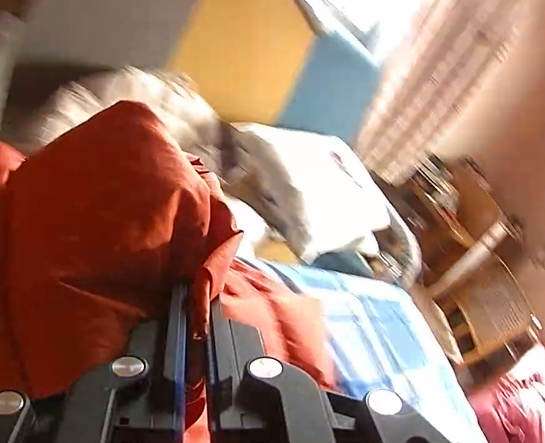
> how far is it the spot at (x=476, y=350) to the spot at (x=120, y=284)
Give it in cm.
152.9 cm
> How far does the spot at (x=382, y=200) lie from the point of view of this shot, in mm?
1218 mm
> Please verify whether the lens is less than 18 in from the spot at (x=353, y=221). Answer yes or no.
No
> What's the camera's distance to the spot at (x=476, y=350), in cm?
128.2 cm
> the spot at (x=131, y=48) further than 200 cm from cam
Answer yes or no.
No
